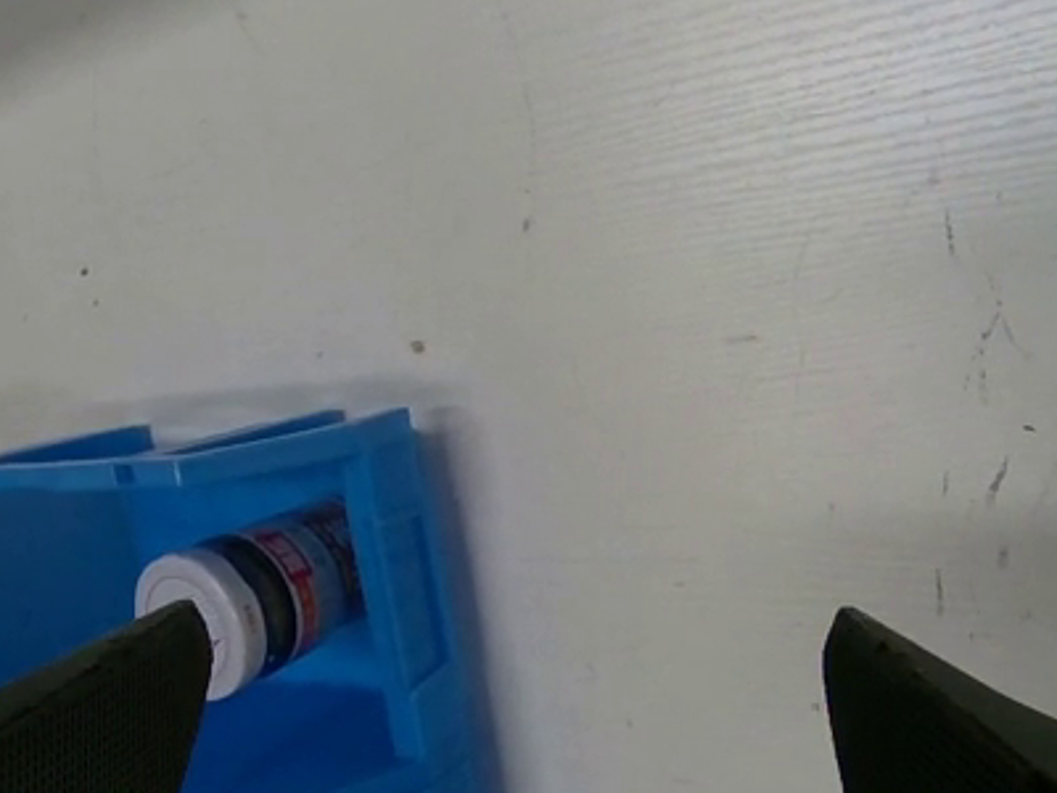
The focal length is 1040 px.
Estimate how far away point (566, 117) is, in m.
0.383
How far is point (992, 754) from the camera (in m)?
0.091
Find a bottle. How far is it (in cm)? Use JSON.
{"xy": [273, 585], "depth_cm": 41.7}
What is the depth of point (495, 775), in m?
0.481
